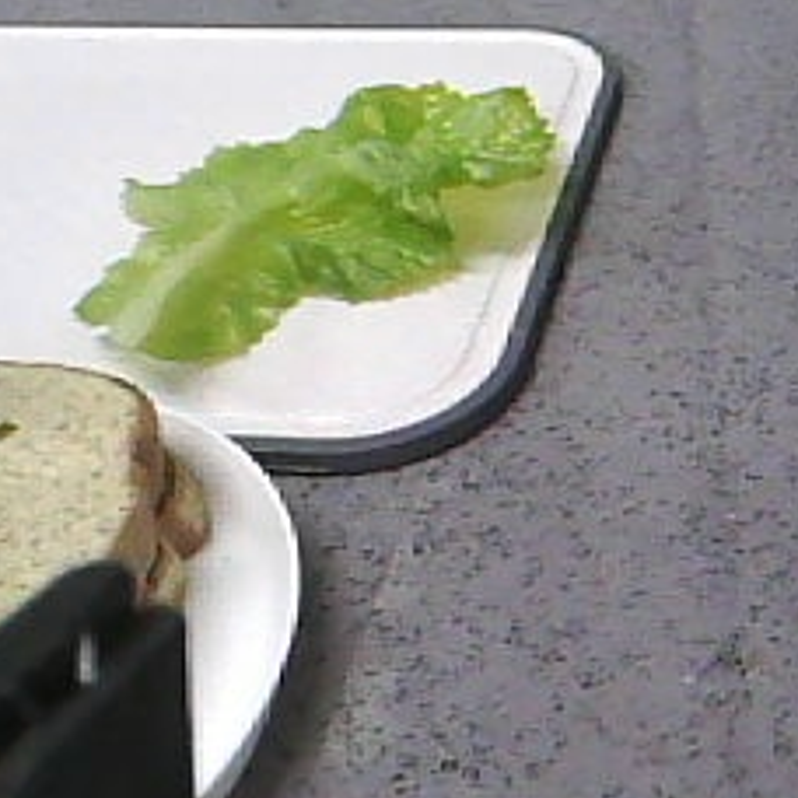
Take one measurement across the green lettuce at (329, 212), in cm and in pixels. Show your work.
Actual size ~ 14.9 cm
Opposite edges: (80, 312), (548, 126)
Size in pixels = sqrt((548 - 80)**2 + (312 - 126)**2) = 504 px
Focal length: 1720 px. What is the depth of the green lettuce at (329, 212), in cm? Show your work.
Depth = focal length * actual size / size in pixels = 1720 * 14.9 / 504 = 50.8 cm
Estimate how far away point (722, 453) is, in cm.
43.7
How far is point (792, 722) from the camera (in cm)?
36.1
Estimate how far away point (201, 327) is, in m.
0.47
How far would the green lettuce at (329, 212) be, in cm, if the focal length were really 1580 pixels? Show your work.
Depth = focal length * actual size / size in pixels = 1580 * 14.9 / 504 = 46.7 cm
